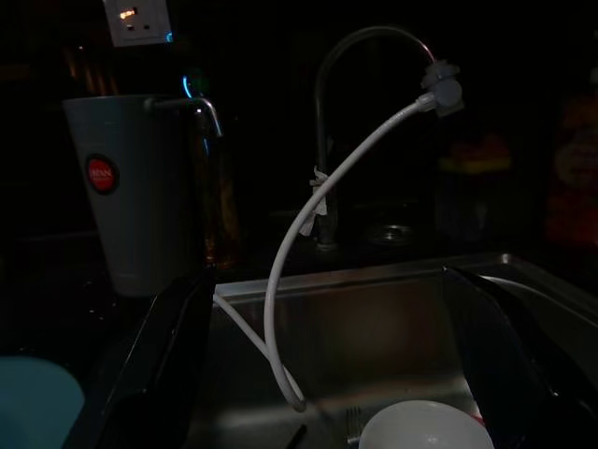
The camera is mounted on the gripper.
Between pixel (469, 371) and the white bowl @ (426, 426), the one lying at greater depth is the white bowl @ (426, 426).
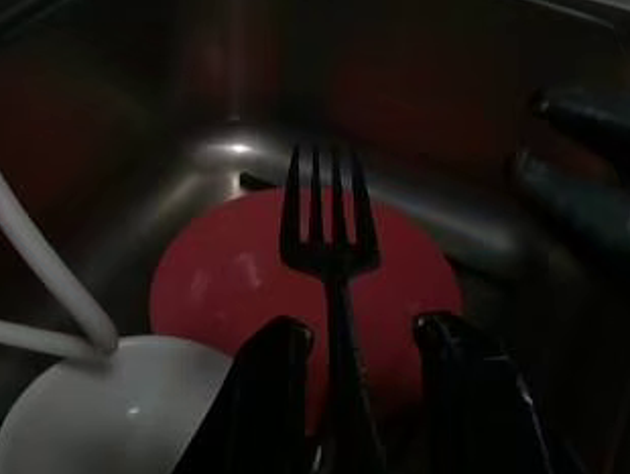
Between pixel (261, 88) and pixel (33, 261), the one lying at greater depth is pixel (261, 88).
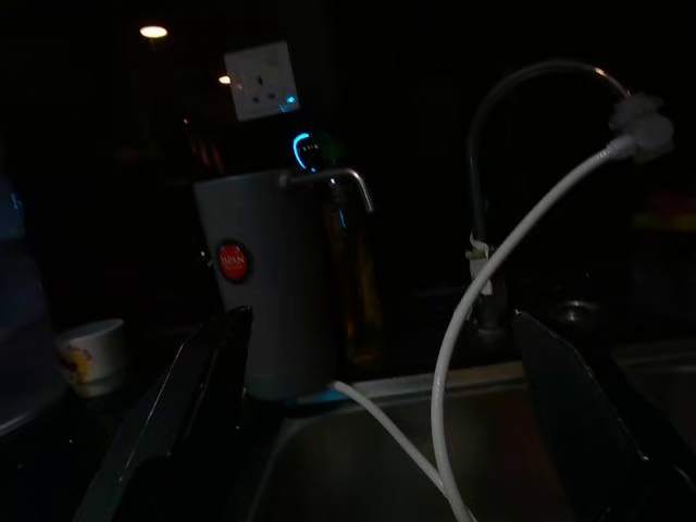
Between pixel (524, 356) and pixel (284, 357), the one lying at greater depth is pixel (284, 357).
